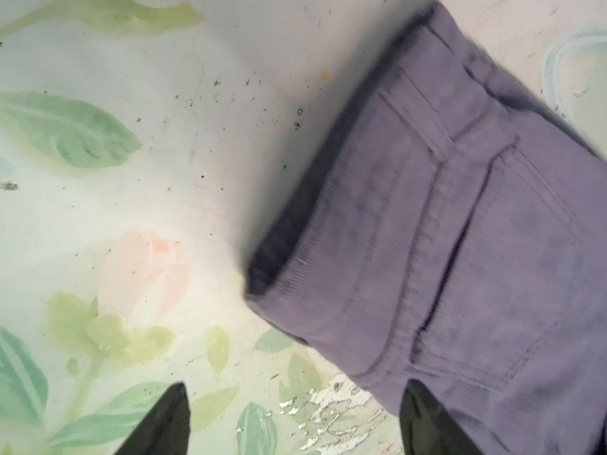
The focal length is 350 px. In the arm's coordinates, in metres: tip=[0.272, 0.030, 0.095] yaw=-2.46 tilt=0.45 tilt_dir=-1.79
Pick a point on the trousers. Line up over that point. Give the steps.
Trousers: pixel (482, 232)
Going straight down, the gripper lands at: (226, 265)
Error right in the picture ~ 0.147 m
Error up in the picture ~ 0.006 m
Picture right, in the arm's axes = (cos(yaw), sin(yaw)) = (cos(-2.46), sin(-2.46)) = (-0.777, -0.630)
Picture up, in the arm's axes = (-sin(yaw), cos(yaw)) = (0.630, -0.777)
Move = error right * picture right + error up * picture up = 0.147 * (-0.777, -0.630) + 0.006 * (0.630, -0.777) = (-0.110, -0.097) m
New position = tip + move = (0.272, 0.030) + (-0.110, -0.097) = (0.162, -0.067) m
Length of the move = sqrt((-0.110)**2 + (-0.097)**2) = 0.147 m
Lined up before moving (within 0.02 m)? 0.147 >= 0.02, so no
